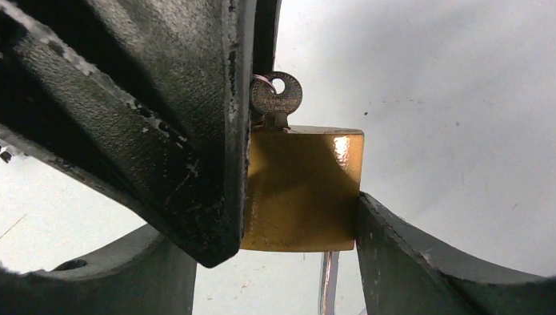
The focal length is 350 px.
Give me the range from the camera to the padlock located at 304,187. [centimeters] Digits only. 13.3
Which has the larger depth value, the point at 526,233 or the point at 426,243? point at 526,233
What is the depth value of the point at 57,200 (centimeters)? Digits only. 26.0
